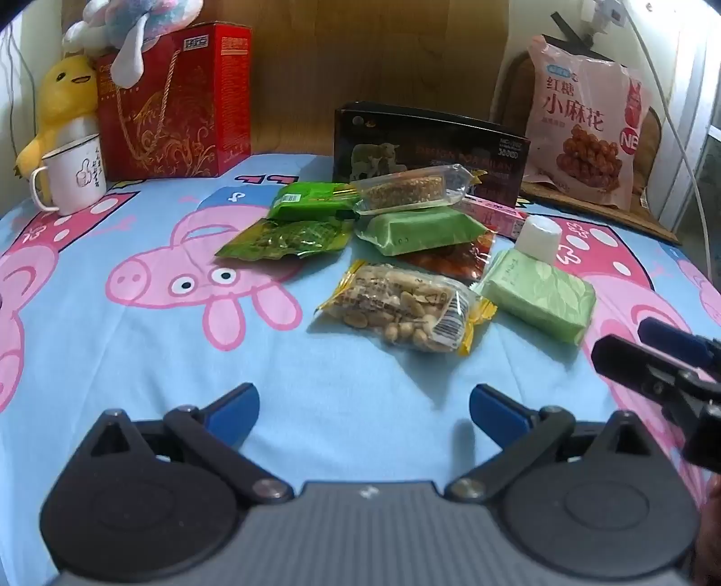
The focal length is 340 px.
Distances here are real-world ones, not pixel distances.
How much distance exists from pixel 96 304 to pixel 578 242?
0.437 m

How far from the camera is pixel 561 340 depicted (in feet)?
0.613

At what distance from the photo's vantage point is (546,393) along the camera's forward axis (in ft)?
0.533

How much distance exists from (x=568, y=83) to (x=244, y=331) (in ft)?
1.662

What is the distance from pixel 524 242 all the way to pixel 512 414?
0.166m

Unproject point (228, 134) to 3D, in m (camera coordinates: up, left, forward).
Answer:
(0.219, 0.176, 0.353)

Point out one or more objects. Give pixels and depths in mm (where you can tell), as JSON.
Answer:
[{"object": "clear-wrapped grain bar", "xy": [406, 189]}, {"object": "blue cartoon-pig cloth", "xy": [135, 350], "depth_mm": 157}, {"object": "plain green bar", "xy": [419, 229], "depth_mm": 222}, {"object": "black box", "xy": [428, 149], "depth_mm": 294}, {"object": "red gift box", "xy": [175, 103], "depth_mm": 294}, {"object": "white mug", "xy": [74, 173]}]

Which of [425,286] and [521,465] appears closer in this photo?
[521,465]

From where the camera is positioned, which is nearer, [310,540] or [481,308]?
[310,540]

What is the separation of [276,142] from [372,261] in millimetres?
343

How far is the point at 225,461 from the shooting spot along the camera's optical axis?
6.7 cm

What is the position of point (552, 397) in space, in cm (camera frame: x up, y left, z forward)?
(-4.9, -10.1, 16.1)

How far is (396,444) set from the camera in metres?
0.138

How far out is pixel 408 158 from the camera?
0.300 metres

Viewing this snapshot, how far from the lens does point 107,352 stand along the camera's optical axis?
0.152 metres

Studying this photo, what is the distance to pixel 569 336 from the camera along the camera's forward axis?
0.180 metres

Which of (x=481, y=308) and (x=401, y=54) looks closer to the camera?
(x=481, y=308)

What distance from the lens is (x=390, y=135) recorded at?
285 mm
